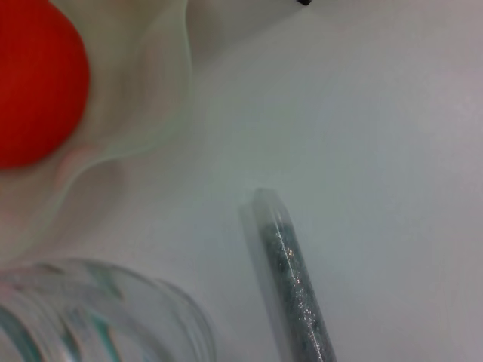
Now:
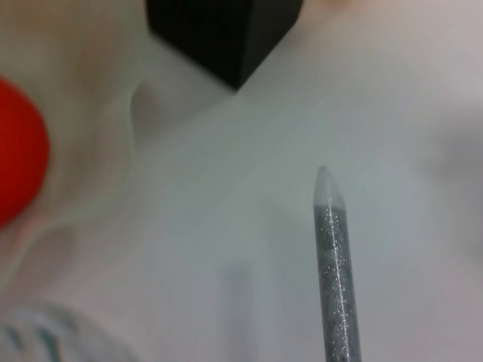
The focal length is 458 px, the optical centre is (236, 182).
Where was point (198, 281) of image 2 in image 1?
[274, 218]
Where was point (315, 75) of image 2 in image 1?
out of view
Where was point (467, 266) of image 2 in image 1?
out of view
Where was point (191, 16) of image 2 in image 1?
out of view
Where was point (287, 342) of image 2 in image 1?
[381, 293]
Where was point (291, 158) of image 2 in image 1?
[391, 69]
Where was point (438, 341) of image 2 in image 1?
out of view
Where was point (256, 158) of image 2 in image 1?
[346, 69]
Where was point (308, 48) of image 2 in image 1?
out of view
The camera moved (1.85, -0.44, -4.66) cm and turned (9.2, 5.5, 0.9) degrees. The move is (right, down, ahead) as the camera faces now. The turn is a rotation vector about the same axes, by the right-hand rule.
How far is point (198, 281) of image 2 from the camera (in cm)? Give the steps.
Same point in image 1: (274, 218)
Lens distortion: small
With the camera's turn undone = (274, 218) rotated by (-9.2, -5.5, -0.9) degrees = (231, 293)
Parallax in x = 231 − 198 = 33 px
Pixels from centre = 231 − 236 = -5 px
Depth = (focal length × move right − pixels from centre × move ahead) / parallax = (458 × 1.85 − (-5) × (-4.66)) / 33 = (847.3 − 23.3) / 33 = 824 / 33 = 25.0 cm
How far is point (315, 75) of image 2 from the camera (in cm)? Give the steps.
Same point in image 1: out of view, so can't triangulate
Depth by eye ≈ 31.4 cm
